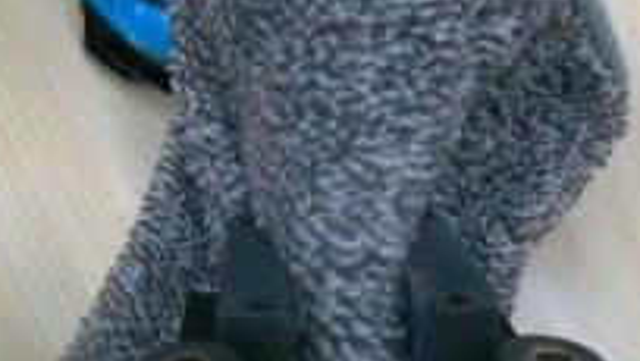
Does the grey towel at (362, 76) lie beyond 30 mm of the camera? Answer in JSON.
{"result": true}

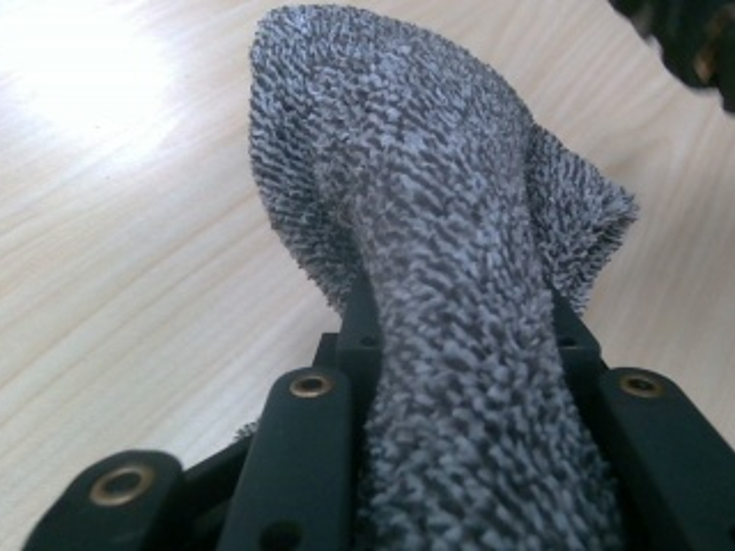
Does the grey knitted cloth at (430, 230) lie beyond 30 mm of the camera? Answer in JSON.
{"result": true}

